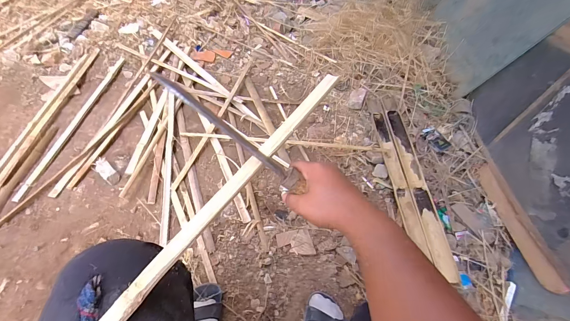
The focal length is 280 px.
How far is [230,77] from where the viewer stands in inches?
51.40

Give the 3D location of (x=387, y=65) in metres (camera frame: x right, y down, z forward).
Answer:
(0.500, -0.464, 1.366)

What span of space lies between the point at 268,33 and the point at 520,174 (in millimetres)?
1258

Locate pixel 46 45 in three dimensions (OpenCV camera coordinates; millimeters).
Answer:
(-1136, -550, 1334)

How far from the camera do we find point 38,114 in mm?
1082

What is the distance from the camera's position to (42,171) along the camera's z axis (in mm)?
930

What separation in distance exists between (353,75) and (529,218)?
879 mm

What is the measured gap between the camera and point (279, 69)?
54.18 inches

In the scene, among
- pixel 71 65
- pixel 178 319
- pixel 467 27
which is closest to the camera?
pixel 178 319

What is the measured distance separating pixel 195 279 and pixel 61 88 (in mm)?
1021

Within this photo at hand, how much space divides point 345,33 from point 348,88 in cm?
30.1

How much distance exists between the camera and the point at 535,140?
83.8 centimetres

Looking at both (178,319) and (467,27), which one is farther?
(467,27)

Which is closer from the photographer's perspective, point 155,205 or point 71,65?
point 155,205

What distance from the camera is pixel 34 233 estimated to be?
2.642 ft

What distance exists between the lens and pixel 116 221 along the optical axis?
0.837 metres

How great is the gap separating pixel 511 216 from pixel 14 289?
140.3 centimetres

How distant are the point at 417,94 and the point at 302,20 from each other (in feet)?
2.579

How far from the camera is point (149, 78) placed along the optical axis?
4.015 ft

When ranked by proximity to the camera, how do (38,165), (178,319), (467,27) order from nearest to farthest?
(178,319) < (38,165) < (467,27)

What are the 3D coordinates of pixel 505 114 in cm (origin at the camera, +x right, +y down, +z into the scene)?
(88.7, -18.5, 112.5)

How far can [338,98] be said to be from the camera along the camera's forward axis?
4.178 ft

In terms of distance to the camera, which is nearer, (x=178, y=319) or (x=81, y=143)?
(x=178, y=319)
